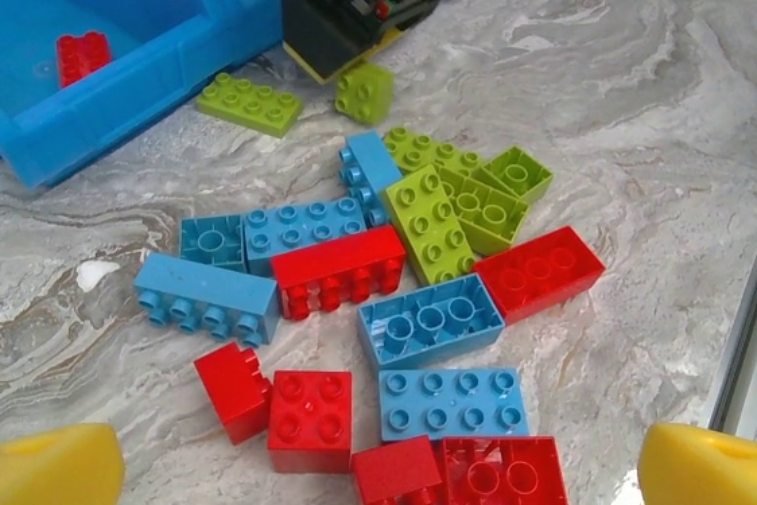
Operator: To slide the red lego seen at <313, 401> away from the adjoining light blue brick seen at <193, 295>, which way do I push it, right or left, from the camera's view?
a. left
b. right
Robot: b
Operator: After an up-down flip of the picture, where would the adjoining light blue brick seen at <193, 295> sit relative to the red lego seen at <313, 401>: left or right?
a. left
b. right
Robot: a
